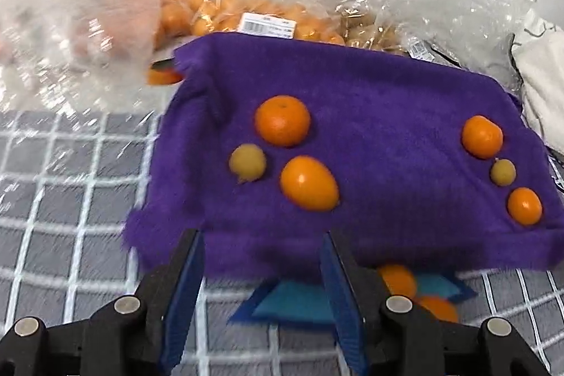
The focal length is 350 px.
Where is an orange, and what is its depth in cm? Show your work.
Pixel: (307, 182)
Opposite edges: (284, 167), (338, 203)
Apparent size = √((338 - 284)² + (203 - 167)²) = 65 px
Actual size ≈ 4.4 cm
Depth = focal length × actual size / apparent size = 350 × 4.4 / 65 = 23.7 cm
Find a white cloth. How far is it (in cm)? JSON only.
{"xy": [538, 43], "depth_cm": 35.0}
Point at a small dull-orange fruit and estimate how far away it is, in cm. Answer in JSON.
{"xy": [482, 137], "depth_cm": 27.1}
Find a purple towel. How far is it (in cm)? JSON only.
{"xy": [419, 203], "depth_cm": 25.2}
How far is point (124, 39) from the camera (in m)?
0.275
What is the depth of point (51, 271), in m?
0.185
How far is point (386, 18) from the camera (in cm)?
35.6
